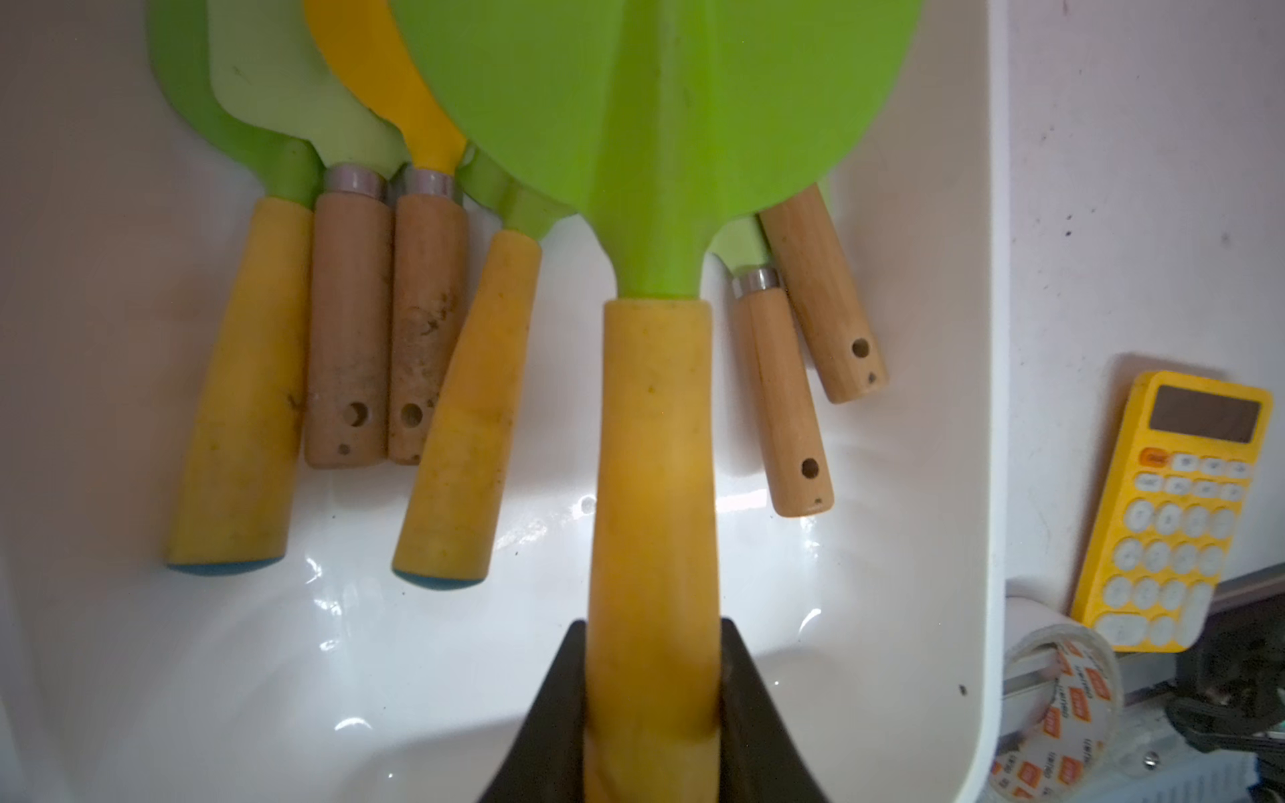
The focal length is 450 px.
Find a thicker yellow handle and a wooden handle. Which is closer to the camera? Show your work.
Thicker yellow handle: at (243, 453), depth ≈ 12.2 cm
Wooden handle: at (810, 257), depth ≈ 16.0 cm
Comparison: 12.2 < 16.0
Closer: thicker yellow handle
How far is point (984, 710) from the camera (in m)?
0.141
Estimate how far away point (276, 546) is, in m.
0.125
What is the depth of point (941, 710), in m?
0.152
